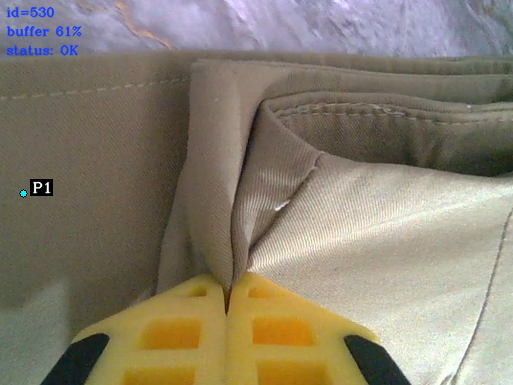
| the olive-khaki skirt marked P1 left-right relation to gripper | Left |
